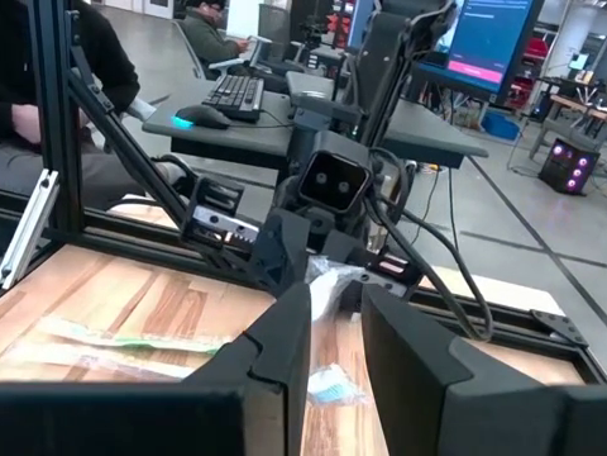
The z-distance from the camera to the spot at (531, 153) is 5.14 m.
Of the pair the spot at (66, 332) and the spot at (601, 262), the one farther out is the spot at (601, 262).
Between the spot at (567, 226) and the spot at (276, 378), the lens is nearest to the spot at (276, 378).
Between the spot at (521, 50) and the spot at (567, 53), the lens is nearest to the spot at (521, 50).
